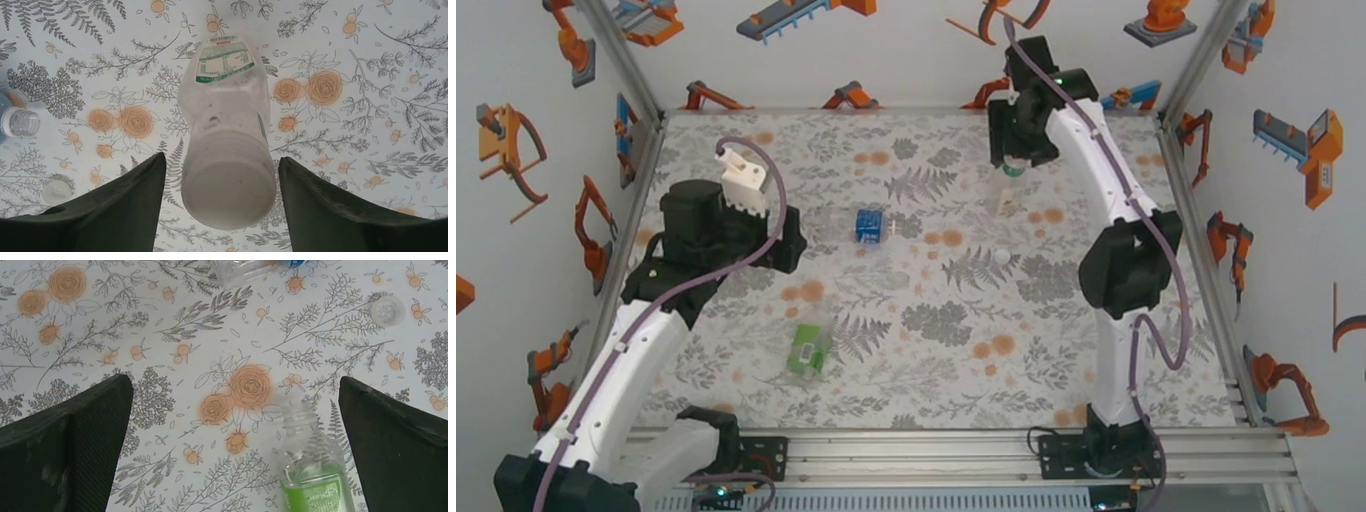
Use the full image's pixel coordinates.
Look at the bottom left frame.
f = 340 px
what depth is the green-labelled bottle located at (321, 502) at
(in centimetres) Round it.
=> ~27 cm
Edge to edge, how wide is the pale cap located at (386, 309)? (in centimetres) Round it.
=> ~4 cm
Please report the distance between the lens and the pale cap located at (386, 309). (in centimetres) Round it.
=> ~36 cm
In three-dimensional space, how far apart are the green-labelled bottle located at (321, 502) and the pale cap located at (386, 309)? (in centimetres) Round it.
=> ~21 cm
